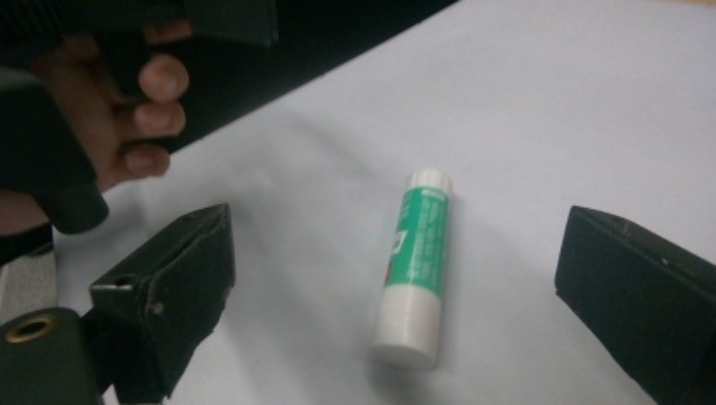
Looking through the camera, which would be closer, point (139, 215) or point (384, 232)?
point (384, 232)

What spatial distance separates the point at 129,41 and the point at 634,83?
0.30 metres

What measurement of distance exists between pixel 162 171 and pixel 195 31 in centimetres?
8.6

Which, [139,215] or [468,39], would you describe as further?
[468,39]

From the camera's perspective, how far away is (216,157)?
0.29 metres

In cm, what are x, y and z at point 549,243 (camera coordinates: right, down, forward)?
(9.4, 2.0, 17.8)

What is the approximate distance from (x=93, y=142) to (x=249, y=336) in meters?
0.12

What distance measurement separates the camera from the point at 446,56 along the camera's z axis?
0.33 meters

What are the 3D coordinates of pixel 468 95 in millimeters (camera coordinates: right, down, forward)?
(84, -81, 279)

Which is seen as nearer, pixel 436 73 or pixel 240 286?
pixel 240 286

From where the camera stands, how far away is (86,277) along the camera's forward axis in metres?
0.23

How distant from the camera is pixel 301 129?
0.970 ft

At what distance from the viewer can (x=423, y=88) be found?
0.979 feet

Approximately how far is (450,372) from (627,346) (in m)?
0.09

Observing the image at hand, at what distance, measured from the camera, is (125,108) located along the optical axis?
0.18 metres

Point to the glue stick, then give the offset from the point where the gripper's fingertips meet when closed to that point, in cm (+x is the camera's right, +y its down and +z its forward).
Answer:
(414, 267), offset (1.5, 2.1, 4.4)

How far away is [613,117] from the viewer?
0.23m

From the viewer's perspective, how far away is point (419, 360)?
142 mm
